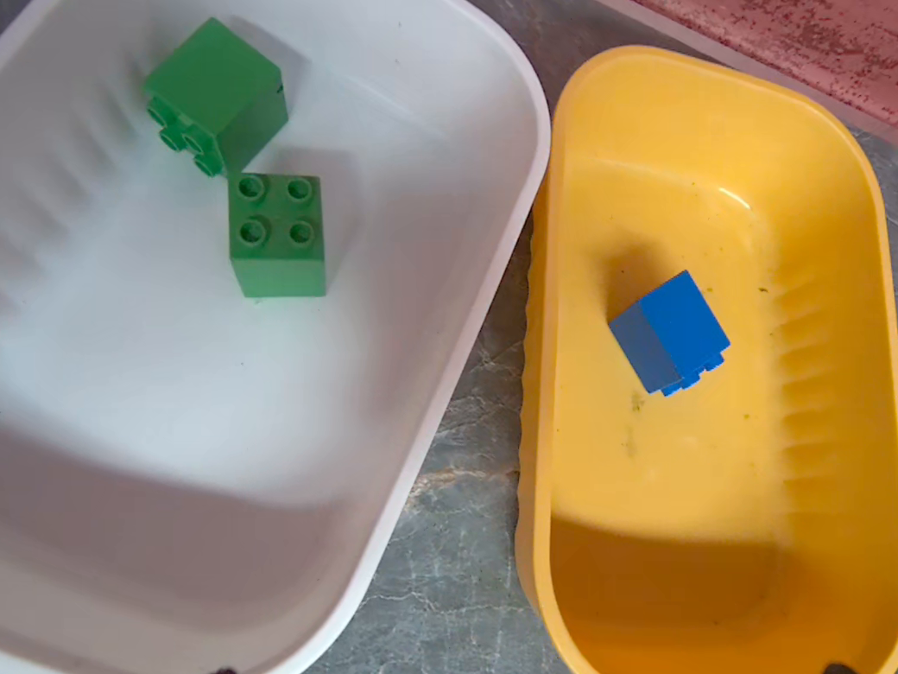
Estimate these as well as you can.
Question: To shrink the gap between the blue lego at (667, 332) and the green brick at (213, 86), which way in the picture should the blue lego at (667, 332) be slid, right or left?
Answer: left

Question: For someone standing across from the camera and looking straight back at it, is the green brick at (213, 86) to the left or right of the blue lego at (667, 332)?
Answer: right

